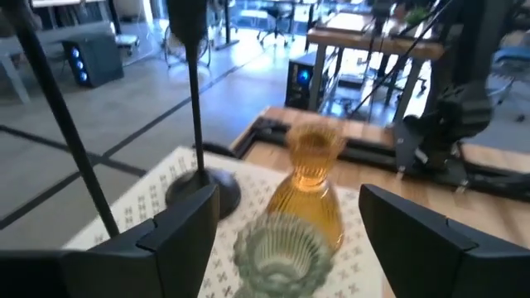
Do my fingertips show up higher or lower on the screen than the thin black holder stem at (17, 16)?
Lower
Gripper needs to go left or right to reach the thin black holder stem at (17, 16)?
Left
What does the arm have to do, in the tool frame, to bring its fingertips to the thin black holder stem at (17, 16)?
9.7 centimeters to the left, 6.8 centimeters up, 0.7 centimeters forward
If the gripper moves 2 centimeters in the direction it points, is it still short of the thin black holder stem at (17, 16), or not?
No
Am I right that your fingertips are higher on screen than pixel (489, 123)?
No
